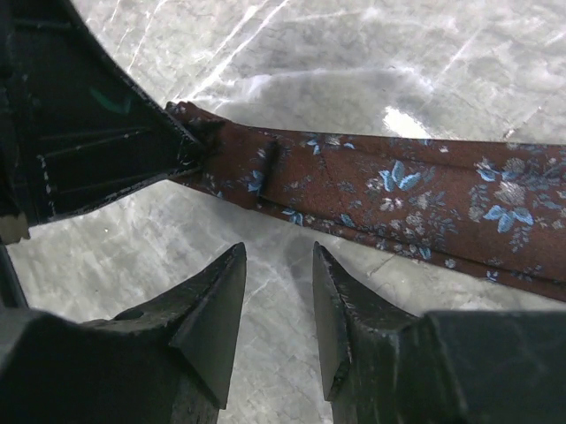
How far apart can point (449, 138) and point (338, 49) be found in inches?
2.72

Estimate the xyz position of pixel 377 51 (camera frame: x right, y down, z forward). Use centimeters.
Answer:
(3.9, -7.2, 15.6)

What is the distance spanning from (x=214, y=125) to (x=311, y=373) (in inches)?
4.99

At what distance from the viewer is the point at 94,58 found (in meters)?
0.119

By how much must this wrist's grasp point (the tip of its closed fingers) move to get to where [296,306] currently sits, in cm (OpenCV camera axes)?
(0.9, 2.8, 1.6)

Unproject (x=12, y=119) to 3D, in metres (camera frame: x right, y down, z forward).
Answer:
(-0.083, -0.027, 0.103)

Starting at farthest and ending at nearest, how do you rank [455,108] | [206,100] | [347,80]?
[206,100], [347,80], [455,108]

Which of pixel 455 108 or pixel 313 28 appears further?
pixel 313 28

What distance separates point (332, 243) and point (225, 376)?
75mm

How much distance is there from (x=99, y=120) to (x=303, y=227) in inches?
3.80

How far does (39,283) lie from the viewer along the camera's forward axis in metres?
0.284

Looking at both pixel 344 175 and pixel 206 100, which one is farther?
pixel 206 100

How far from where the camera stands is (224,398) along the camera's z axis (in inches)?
4.21

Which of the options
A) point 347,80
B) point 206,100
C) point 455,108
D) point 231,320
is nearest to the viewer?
point 231,320

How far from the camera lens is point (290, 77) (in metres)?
0.178

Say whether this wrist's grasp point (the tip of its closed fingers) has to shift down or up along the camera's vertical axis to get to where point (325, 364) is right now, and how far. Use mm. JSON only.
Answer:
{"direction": "down", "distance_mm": 26}

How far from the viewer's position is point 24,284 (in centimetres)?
29.6

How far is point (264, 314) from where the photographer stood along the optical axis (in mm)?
174

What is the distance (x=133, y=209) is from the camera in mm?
231

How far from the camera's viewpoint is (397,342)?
0.041 meters

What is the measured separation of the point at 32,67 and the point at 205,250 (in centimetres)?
11.7

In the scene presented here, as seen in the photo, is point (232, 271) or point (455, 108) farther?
point (455, 108)

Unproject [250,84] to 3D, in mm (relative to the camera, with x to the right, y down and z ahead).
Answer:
(-22, -69, 190)

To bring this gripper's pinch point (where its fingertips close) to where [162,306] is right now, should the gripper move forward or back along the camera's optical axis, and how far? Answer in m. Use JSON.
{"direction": "back", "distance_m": 0.068}

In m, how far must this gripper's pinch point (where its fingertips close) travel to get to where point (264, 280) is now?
0.032

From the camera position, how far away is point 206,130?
0.173 m

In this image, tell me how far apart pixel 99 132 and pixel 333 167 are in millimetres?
94
